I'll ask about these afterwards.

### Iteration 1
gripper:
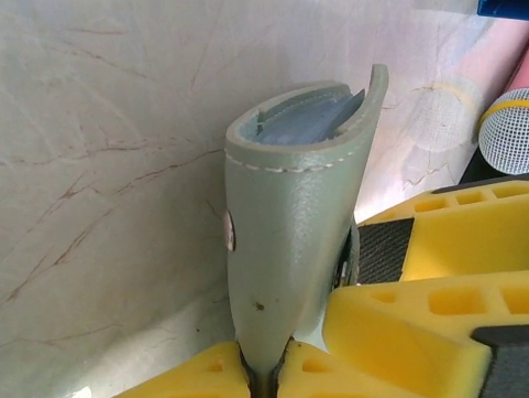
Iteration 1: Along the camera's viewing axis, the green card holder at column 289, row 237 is 0.067m out.
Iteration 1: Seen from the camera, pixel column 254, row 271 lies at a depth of 0.069m.

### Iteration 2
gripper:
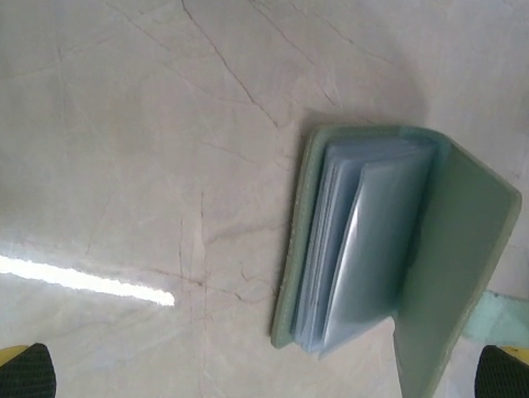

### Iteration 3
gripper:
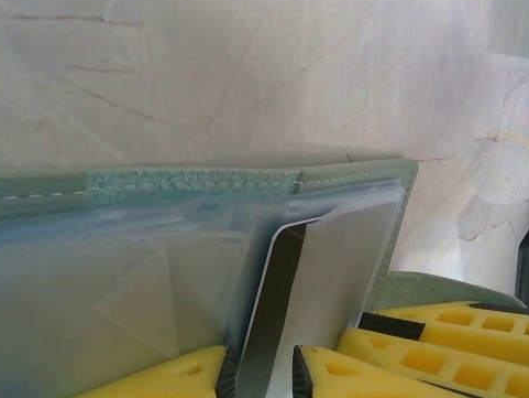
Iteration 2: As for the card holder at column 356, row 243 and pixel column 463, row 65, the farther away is pixel column 463, row 65.

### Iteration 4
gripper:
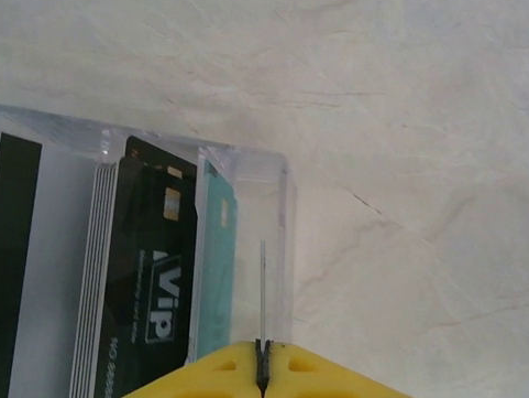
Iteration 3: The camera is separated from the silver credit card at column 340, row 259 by 0.117m.
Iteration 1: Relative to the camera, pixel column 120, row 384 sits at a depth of 0.097m.
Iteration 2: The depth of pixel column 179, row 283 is 0.162m.
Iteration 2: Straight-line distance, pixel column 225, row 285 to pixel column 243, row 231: 0.024m.
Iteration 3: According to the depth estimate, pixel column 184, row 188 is 0.077m from the camera.
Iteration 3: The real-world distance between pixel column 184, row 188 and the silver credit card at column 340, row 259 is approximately 0.056m.
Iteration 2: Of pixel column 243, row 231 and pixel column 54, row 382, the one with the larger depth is pixel column 243, row 231.
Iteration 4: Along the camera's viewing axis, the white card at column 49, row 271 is 0.132m out.
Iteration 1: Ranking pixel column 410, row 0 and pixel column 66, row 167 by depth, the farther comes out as pixel column 410, row 0.
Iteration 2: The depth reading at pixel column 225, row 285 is 0.176m.
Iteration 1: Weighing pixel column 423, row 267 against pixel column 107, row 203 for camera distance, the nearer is pixel column 107, row 203.
